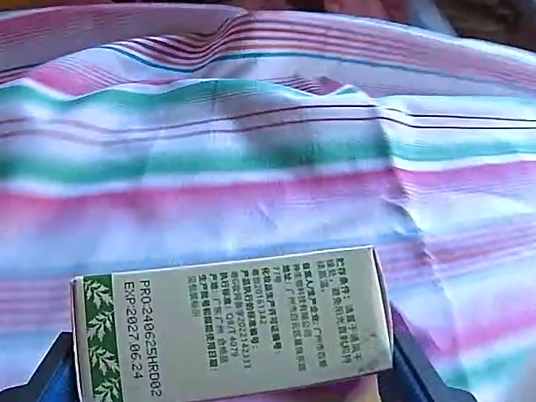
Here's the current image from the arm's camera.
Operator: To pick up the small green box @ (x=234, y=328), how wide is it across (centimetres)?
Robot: My estimate is 2.7cm.
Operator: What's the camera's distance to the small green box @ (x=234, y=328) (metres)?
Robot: That's 0.096m.
